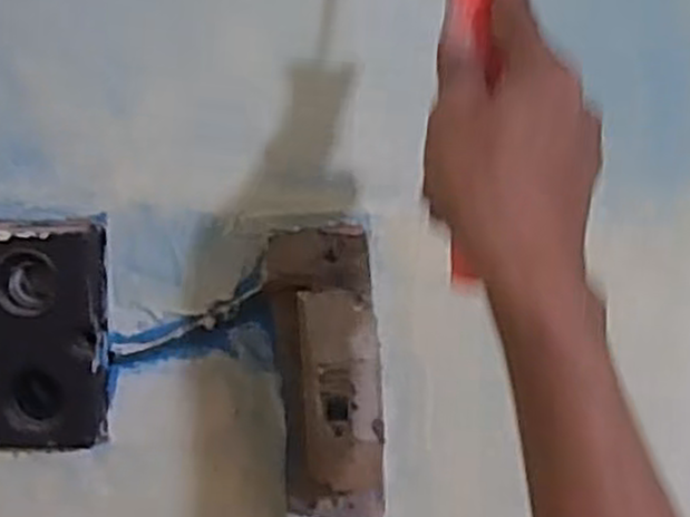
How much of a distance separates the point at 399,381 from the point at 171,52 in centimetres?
25.6

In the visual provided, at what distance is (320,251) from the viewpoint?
55.9 cm

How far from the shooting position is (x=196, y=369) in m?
0.57

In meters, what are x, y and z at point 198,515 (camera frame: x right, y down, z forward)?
(-0.095, 0.167, 0.581)

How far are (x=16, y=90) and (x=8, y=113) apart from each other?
0.049 ft

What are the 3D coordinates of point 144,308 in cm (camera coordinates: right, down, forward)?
(-12.9, 3.2, 57.2)

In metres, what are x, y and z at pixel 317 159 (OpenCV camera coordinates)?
(-0.018, -0.063, 0.572)

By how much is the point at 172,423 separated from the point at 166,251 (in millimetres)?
111

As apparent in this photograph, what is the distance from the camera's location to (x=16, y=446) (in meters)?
0.55

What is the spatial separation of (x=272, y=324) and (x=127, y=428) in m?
0.11

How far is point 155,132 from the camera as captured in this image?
0.56 meters

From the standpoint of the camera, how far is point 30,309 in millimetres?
543

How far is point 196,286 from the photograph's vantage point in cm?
57.1

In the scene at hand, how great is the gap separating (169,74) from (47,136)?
87 millimetres

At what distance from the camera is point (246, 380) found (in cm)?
57.8

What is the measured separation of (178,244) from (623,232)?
28.6 centimetres

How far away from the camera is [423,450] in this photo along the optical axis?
23.31 inches

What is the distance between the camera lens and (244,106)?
56.4 cm
